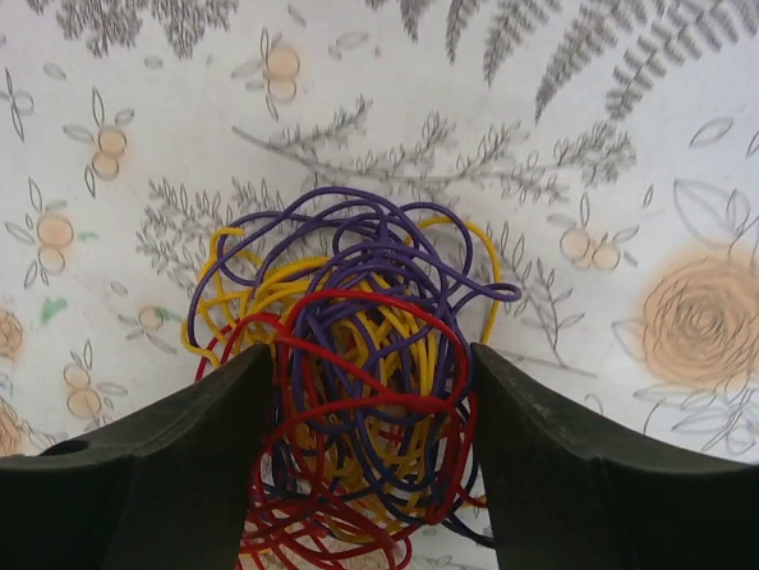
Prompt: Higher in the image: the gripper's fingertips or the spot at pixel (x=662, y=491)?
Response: The gripper's fingertips

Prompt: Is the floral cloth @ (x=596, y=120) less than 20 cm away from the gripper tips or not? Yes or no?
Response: Yes

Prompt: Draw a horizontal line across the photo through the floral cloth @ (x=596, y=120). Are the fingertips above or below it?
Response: Below

